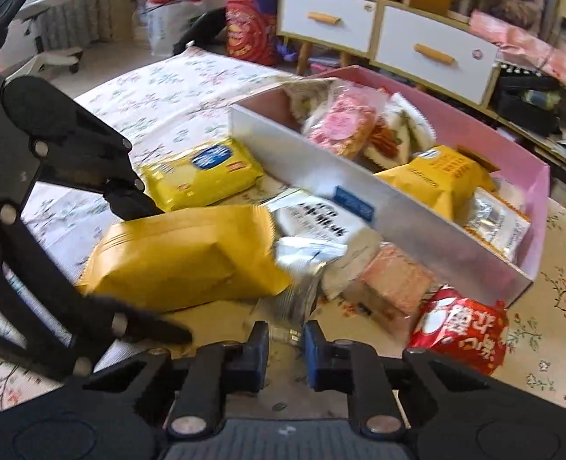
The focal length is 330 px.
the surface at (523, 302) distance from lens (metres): 0.192
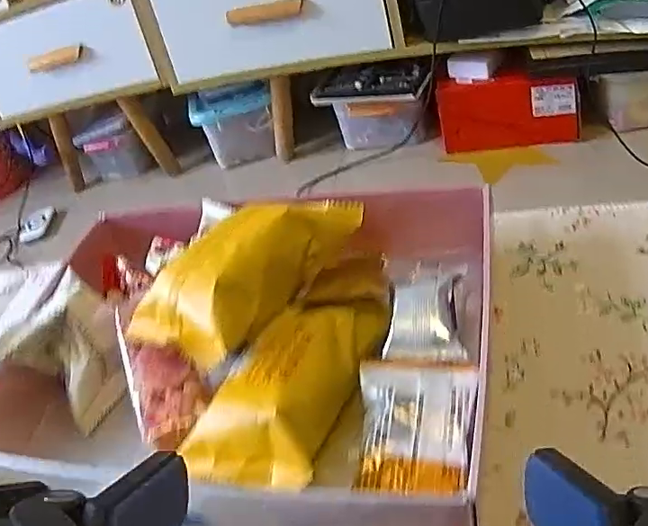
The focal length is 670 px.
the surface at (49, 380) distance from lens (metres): 0.352
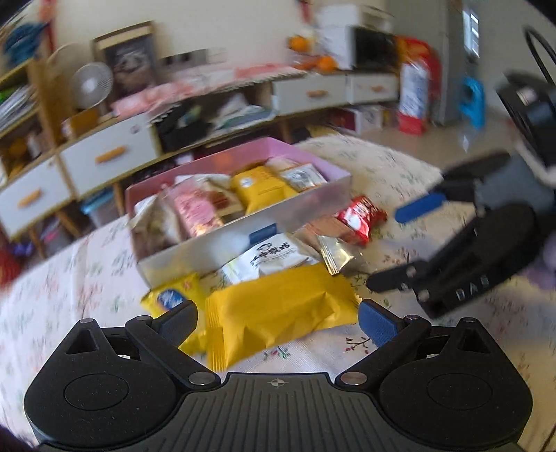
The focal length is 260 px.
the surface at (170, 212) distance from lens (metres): 0.269
